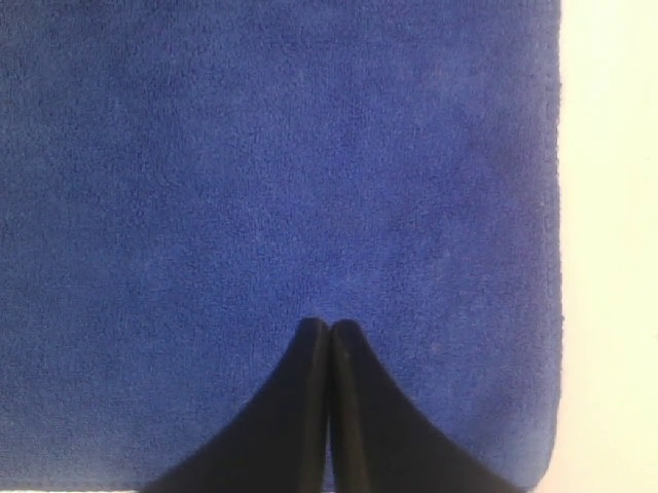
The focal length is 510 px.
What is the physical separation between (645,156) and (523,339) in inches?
2.92

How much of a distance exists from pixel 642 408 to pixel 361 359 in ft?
0.476

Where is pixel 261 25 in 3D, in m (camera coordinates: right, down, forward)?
(-0.023, -0.068, 0.174)

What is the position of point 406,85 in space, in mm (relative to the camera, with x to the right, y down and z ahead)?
(27, -47, 173)

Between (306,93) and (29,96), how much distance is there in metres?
0.097

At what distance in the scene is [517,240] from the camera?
0.580ft

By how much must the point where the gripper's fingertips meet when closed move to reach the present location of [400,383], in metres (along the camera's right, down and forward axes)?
(0.027, 0.026, 0.064)

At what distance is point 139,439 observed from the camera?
191 millimetres

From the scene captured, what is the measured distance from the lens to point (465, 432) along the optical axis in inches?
7.35

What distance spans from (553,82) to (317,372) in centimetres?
13.3

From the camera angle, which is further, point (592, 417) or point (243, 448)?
point (592, 417)

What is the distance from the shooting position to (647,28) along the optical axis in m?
0.167

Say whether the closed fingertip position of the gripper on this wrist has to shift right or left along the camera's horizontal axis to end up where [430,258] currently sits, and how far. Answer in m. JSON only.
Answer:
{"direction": "right", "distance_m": 0.037}

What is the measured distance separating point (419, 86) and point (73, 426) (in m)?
0.177

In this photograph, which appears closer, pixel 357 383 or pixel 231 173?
pixel 357 383

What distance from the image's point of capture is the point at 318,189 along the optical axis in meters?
0.178

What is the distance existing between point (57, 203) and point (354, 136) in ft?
0.357

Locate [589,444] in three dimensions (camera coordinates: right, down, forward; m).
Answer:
(0.097, 0.081, 0.189)

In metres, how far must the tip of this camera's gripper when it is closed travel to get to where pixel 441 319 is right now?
0.074

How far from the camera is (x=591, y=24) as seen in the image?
0.169 m

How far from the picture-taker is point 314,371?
91 mm

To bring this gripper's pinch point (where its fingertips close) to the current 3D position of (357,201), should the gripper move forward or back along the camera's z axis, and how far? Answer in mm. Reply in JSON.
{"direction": "forward", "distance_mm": 58}

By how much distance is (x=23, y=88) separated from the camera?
0.179m

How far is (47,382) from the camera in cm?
18.9

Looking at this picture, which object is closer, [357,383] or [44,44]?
[357,383]
